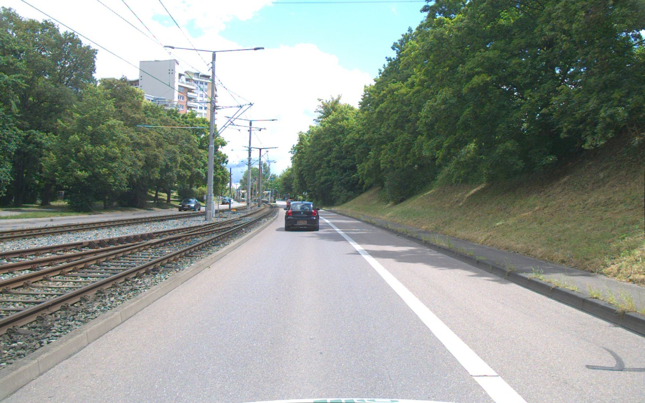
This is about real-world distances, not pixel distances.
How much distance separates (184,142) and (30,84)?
63.9 ft

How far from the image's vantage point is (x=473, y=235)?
19.1m

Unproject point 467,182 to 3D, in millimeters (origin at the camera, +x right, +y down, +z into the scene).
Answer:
(8961, -930, 34727)

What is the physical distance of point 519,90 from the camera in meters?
24.8

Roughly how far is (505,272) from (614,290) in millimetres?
3720

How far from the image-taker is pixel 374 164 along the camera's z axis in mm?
55500

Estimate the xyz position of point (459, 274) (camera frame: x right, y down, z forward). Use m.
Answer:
(2.81, 1.55, 11.59)

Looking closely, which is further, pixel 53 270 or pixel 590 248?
pixel 590 248

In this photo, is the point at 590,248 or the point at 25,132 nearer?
the point at 590,248

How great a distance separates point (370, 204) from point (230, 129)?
93.6 ft

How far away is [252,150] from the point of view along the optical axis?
221 ft

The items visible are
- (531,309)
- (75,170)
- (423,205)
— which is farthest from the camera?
(75,170)

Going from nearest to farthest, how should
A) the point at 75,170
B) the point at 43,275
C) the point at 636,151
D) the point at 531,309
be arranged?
the point at 531,309
the point at 43,275
the point at 636,151
the point at 75,170

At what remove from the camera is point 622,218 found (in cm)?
1328

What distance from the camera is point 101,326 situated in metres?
5.95

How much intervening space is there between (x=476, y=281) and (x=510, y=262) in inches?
71.1

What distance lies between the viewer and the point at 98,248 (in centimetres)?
1618

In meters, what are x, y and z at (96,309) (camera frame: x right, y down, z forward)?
(-2.92, 1.34, 6.85)

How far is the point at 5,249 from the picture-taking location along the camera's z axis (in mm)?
15327

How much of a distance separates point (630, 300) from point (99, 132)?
139 ft

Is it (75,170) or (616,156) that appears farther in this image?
(75,170)

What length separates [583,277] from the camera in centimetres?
986

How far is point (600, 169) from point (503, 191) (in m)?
6.27
